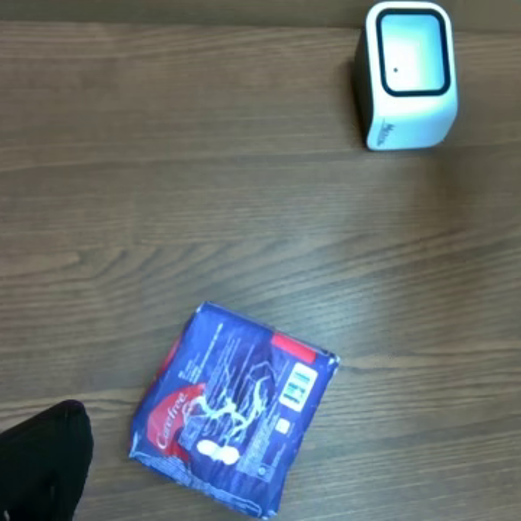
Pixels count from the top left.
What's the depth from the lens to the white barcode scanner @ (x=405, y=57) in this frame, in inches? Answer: 17.7 inches
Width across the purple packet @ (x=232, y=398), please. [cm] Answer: 11.9 centimetres
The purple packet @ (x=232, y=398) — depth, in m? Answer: 0.344 metres
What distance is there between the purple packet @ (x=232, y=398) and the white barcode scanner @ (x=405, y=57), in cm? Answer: 34.7 centimetres
